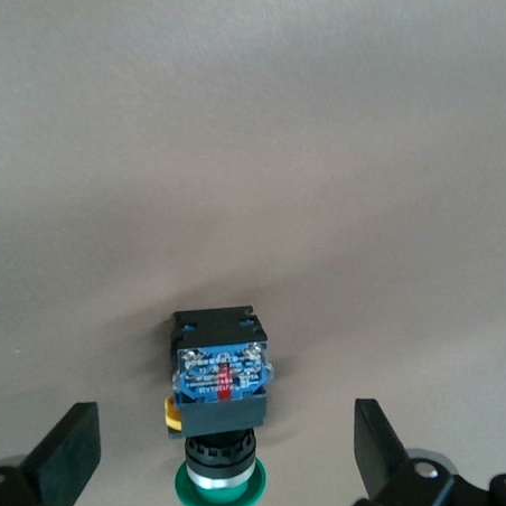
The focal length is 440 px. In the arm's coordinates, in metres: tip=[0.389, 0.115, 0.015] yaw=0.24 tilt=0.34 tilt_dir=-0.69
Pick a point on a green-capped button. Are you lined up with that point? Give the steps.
Green-capped button: at (219, 392)
Spot straight below the gripper: (229, 410)
Gap right in the image ≈ -0.003 m
Gap up in the image ≈ 0.009 m
Image right, in the arm's axes = (cos(yaw), sin(yaw)) = (cos(0.24), sin(0.24)) = (0.971, 0.238)
Image up, in the arm's axes = (-sin(yaw), cos(yaw)) = (-0.238, 0.971)
Move = gap right × image right + gap up × image up = -0.003 × (0.971, 0.238) + 0.009 × (-0.238, 0.971) = (-0.005, 0.008) m
Target = tip + move = (0.389, 0.115) + (-0.005, 0.008) = (0.384, 0.123) m
Distance to move = √((-0.005)² + 0.008²) = 0.009 m
Lined up (within 0.02 m)? 0.009 < 0.02, so yes
